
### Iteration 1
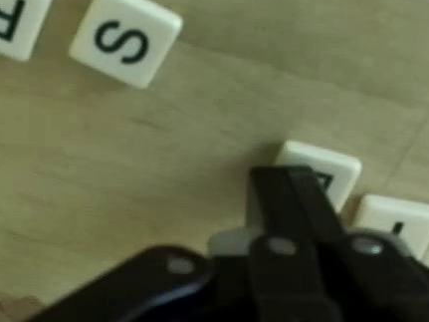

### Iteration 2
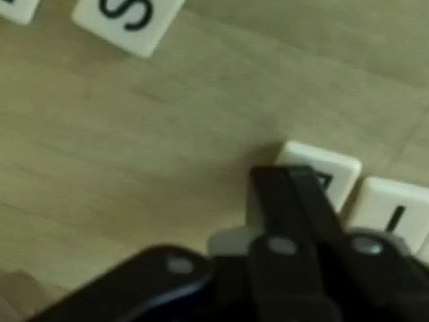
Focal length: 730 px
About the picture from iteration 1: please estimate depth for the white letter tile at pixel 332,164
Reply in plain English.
Approximately 17.4 centimeters.
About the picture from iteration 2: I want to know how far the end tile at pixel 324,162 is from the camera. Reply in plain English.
It's about 17.4 centimeters away.
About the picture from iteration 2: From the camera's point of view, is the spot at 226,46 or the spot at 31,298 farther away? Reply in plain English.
The spot at 31,298 lies farther out.
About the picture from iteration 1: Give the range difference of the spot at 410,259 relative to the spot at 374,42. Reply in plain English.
Something like -2.4 centimeters.
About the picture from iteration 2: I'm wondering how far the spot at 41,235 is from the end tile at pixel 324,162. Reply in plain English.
About 7.8 centimeters.
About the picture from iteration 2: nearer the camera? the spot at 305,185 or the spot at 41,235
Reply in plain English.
I'd say the spot at 305,185.
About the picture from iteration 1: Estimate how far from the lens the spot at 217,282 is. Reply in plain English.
Close to 12.6 centimeters.
